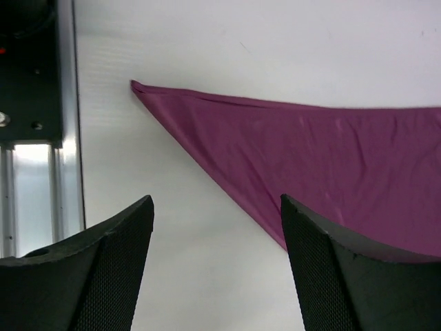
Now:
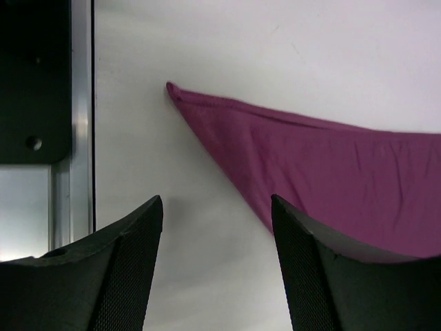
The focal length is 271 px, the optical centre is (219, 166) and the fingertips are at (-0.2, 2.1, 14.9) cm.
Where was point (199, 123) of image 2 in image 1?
[162, 114]
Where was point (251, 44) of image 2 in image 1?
[201, 45]
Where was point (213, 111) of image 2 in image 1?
[171, 101]
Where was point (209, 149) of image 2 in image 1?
[175, 136]
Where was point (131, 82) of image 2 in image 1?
[104, 83]
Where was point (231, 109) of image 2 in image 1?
[186, 98]
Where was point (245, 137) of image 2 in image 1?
[199, 120]
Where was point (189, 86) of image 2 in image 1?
[150, 82]
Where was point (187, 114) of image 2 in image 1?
[150, 106]
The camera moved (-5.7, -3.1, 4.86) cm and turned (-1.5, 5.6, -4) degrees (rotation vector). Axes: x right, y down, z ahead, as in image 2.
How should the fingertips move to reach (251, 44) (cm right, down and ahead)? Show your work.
Match in image 1: (201, 45)
Lens distortion: small
Without the rotation = (201, 45) rotated by (1.5, -5.6, 4) degrees = (183, 33)
Disparity in x = 183 - 251 = -68 px
Pixels from centre = 183 - 219 = -36 px
Depth = (focal length * move right - pixels from centre * move ahead) / disparity = (271 * (-5.7) - (-36) * 4.86) / (-68) = (-1544.7 - (-174.96)) / (-68) = -1369.74 / (-68) = 20.1 cm
Right of the camera = (x - centre x) * depth / focal length = (251 - 219) * 20.1 / 271 = 2.4 cm
Down from the camera = (y - centre y) * depth / focal length = (44 - 166) * 20.1 / 271 = -9.0 cm
Offset = (right, down, depth) - fingertips = (2.4, -9.0, 20.1) - (-0.2, 2.1, 14.9) = (2.6, -11.1, 5.2) cm
Would the fingertips close on that exact spot? no
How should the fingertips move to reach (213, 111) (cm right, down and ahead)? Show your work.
Match in image 1: (171, 101)
Lens distortion: small
Without the rotation = (171, 101) rotated by (1.5, -5.6, 4) degrees = (148, 88)
Disparity in x = 148 - 213 = -65 px
Pixels from centre = 148 - 219 = -71 px
Depth = (focal length * move right - pixels from centre * move ahead) / disparity = (271 * (-5.7) - (-71) * 4.86) / (-65) = (-1544.7 - (-345.06)) / (-65) = -1199.64 / (-65) = 18.5 cm
Right of the camera = (x - centre x) * depth / focal length = (213 - 219) * 18.5 / 271 = -0.4 cm
Down from the camera = (y - centre y) * depth / focal length = (111 - 166) * 18.5 / 271 = -3.8 cm
Offset = (right, down, depth) - fingertips = (-0.4, -3.8, 18.5) - (-0.2, 2.1, 14.9) = (-0.2, -5.9, 3.6) cm
Would the fingertips close on that exact spot? no
